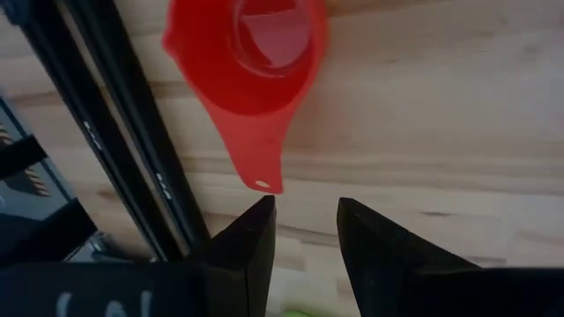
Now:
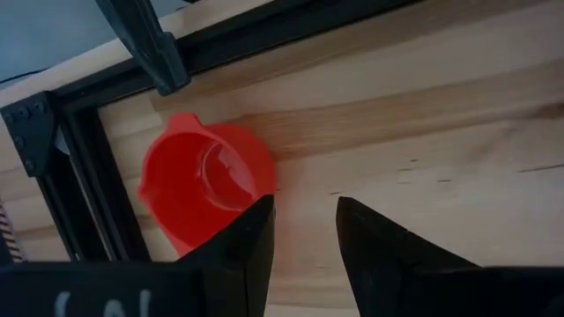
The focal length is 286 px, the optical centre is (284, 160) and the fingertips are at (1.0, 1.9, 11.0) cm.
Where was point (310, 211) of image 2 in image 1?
[356, 84]
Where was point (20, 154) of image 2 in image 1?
out of view
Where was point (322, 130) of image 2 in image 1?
out of view
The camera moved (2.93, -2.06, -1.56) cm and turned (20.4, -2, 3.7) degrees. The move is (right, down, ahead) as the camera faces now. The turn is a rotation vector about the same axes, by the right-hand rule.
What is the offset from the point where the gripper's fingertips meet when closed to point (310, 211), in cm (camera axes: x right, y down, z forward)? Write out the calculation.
In image 1: (356, 84)
Lens distortion: small
With the camera's turn undone = (356, 84) rotated by (-20.4, 2, -3.7) degrees = (363, 183)
Parallax in x = 363 - 310 = 53 px
Pixels from centre = 363 - 284 = 79 px
Depth = (focal length · move right - pixels from centre · move ahead) / parallax = (286 · 2.93 - 79 · (-1.56)) / 53 = (837.98 - (-123.24)) / 53 = 961.22 / 53 = 18.1 cm
Right of the camera = (x - centre x) · depth / focal length = (310 - 284) · 18.1 / 286 = 1.6 cm
Down from the camera = (y - centre y) · depth / focal length = (211 - 160) · 18.1 / 286 = 3.2 cm
Offset = (right, down, depth) - fingertips = (1.6, 3.2, 18.1) - (1.0, 1.9, 11.0) = (0.6, 1.3, 7.1) cm
Between the fingers? no
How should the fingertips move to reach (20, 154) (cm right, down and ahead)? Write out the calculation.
In image 1: out of view, so can't triangulate
Depth ≈ 23.6 cm
Right of the camera ≈ -22.0 cm
Down from the camera ≈ -0.5 cm
Offset = (right, down, depth) - fingertips = (-22.0, -0.5, 23.6) - (1.0, 1.9, 11.0) = (-23.0, -2.4, 12.6) cm
Between the fingers? no
